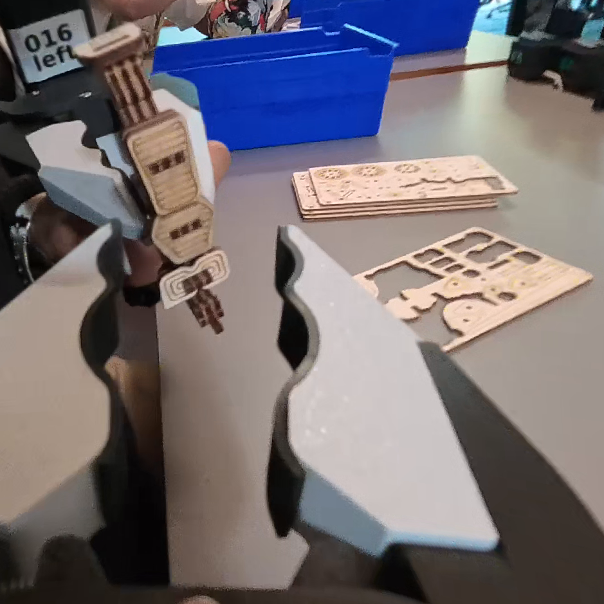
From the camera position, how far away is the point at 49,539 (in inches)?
2.25

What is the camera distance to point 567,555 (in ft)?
0.228

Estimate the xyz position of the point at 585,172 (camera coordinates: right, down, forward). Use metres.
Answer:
(0.252, -0.125, 0.542)

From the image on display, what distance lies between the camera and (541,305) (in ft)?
1.181

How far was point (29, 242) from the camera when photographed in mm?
277

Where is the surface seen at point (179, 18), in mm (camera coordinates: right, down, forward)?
(-295, -659, 1127)

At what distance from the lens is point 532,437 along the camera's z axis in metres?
0.275

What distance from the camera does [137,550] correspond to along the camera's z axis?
0.215 m

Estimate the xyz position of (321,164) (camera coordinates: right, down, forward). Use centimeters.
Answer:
(1.3, -15.2, 57.1)

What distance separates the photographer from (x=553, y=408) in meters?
0.290

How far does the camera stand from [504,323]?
1.134ft

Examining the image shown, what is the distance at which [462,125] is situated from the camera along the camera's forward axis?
673mm
